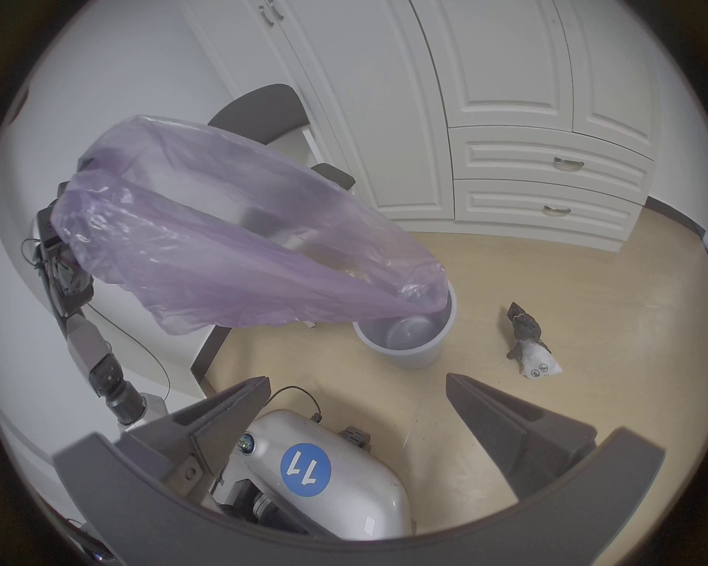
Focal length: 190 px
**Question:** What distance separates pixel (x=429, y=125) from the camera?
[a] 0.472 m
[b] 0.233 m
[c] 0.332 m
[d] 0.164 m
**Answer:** a

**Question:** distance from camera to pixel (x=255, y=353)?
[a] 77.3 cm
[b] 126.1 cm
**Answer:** a

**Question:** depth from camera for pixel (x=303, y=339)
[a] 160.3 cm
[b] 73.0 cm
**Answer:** b

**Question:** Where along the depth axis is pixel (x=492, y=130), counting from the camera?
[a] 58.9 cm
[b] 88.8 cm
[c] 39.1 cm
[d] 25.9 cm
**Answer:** c

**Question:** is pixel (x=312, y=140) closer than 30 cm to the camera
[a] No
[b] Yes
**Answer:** a

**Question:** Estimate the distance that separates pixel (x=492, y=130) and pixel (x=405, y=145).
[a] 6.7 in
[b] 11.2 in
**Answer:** b

